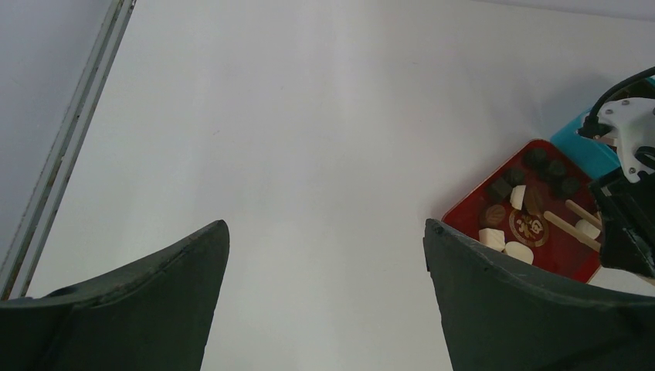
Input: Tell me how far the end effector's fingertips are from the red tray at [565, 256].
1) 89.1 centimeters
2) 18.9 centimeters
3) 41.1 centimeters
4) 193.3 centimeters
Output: 3) 41.1 centimeters
